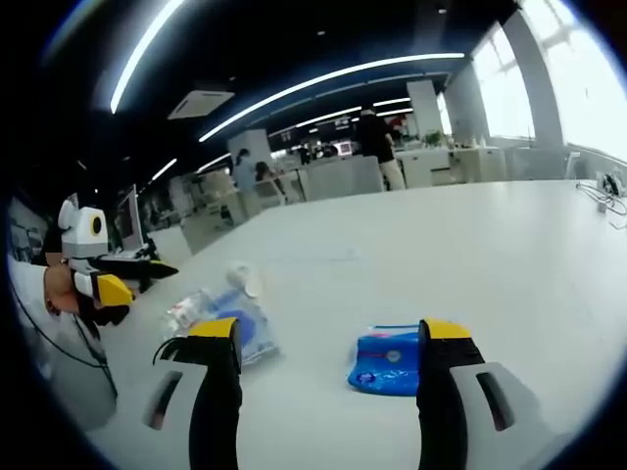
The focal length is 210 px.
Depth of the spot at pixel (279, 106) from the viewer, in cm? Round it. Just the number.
445
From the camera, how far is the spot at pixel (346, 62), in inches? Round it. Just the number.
115
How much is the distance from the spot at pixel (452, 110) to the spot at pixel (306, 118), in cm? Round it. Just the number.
405
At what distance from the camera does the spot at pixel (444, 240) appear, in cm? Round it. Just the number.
44
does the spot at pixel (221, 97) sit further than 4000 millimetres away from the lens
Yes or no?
No.
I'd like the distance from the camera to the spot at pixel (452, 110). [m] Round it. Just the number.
4.24
